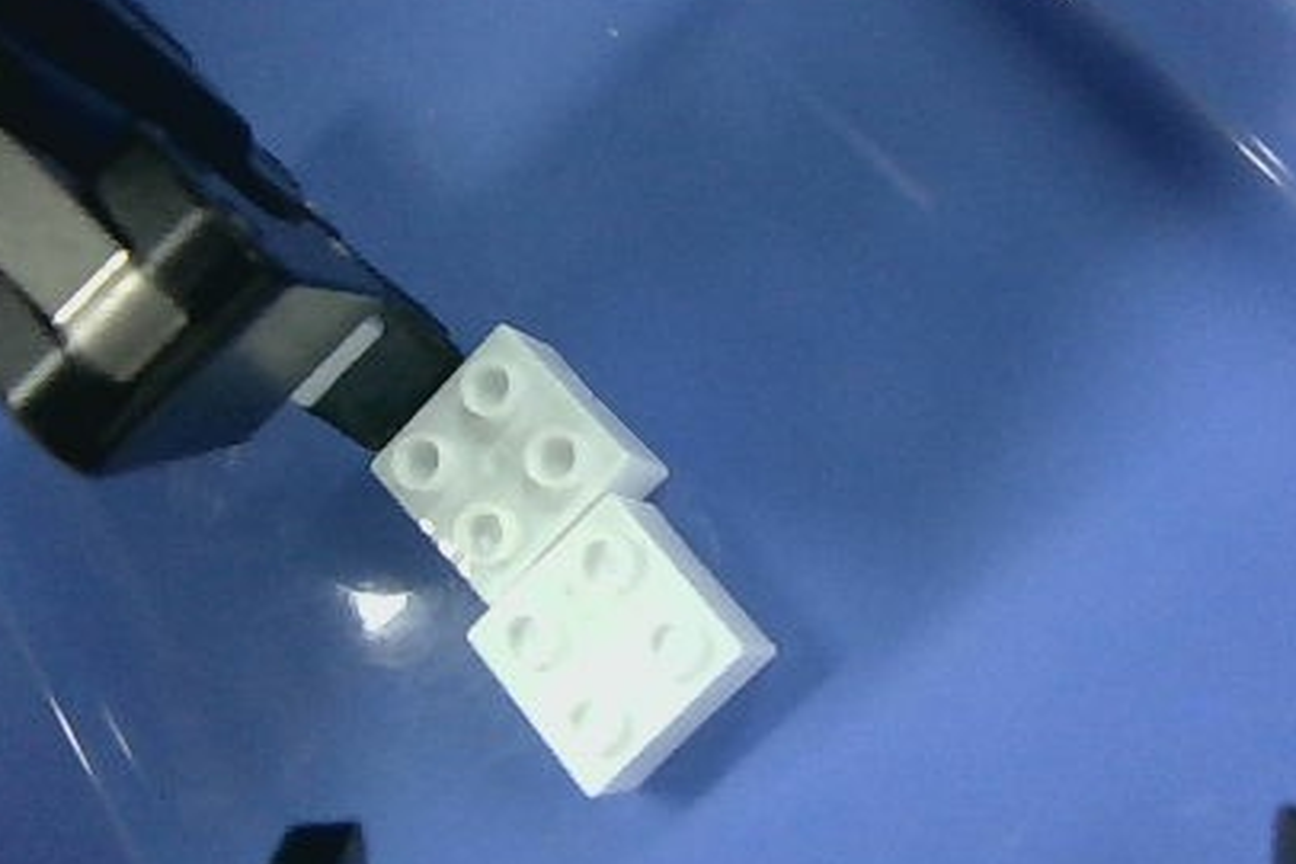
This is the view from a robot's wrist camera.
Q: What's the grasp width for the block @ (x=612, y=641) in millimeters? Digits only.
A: 35
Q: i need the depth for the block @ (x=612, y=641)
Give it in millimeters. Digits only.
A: 220
